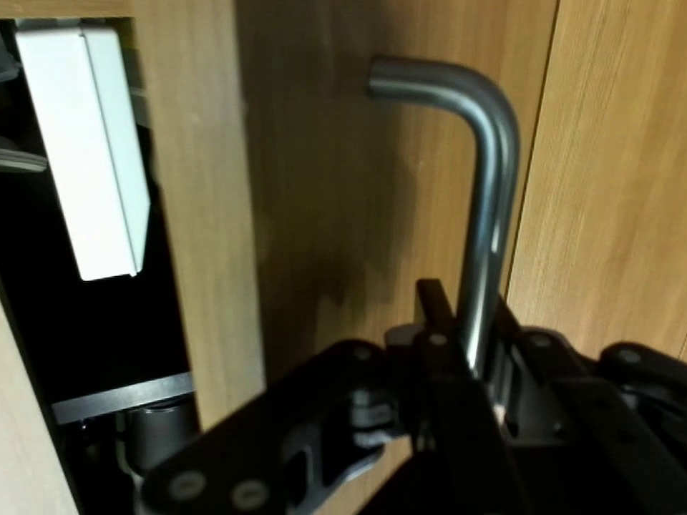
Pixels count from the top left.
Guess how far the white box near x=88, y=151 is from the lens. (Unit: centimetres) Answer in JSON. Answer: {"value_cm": 38.8}
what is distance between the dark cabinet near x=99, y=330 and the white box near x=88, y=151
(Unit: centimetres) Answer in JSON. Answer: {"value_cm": 16.2}
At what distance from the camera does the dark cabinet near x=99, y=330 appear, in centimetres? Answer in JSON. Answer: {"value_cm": 46.4}
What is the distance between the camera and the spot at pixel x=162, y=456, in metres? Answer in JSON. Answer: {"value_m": 0.532}
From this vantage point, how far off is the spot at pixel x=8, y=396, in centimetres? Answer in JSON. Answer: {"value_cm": 40.1}
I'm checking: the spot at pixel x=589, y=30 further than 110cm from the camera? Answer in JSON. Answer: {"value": false}
